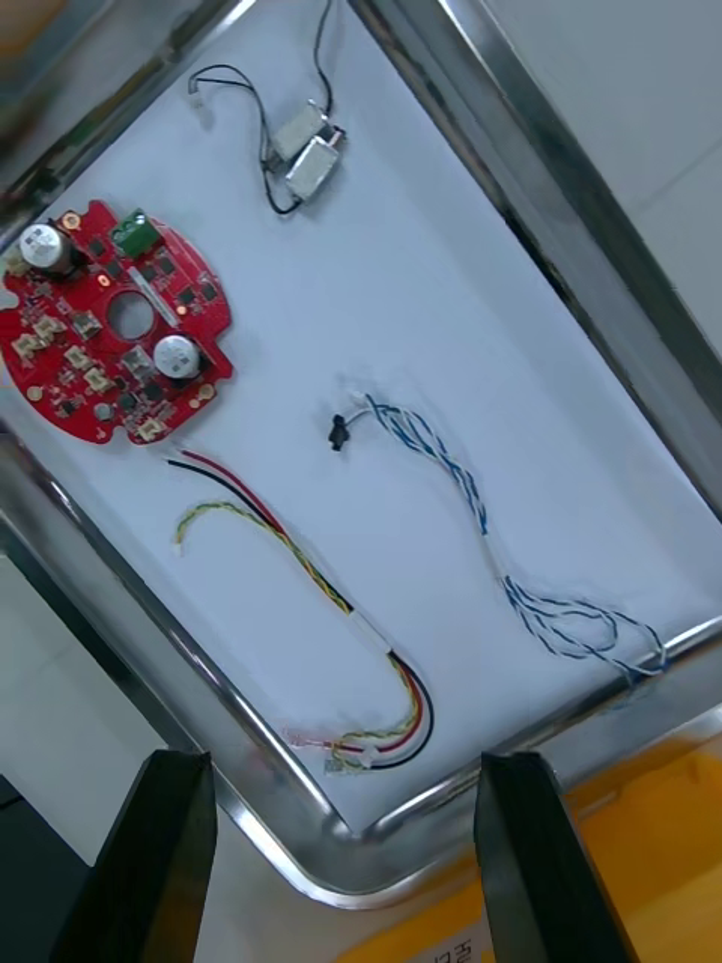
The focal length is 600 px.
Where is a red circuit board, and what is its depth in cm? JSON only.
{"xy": [63, 349], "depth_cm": 23.5}
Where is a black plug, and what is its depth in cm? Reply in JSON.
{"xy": [339, 432], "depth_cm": 24.2}
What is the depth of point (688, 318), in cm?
19.5
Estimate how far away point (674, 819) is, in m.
0.232
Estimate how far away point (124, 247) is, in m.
0.230
